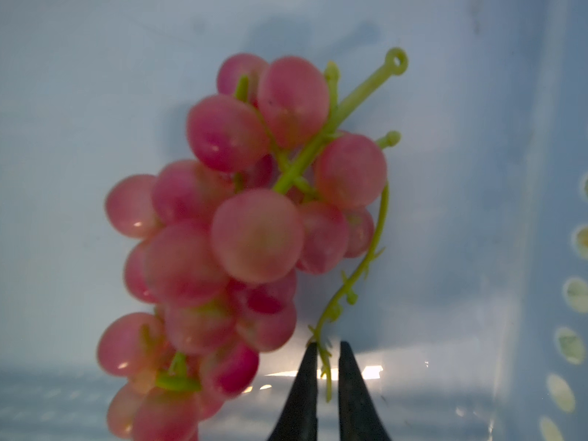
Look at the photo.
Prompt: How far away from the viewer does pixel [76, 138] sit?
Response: 10.3 centimetres

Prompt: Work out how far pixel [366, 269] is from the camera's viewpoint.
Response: 9.1 centimetres

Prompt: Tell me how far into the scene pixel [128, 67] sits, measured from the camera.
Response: 9.6 centimetres

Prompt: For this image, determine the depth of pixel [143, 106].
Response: 9.7 centimetres

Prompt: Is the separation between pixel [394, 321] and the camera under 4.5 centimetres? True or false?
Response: False

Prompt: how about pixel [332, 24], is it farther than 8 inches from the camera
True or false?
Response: False

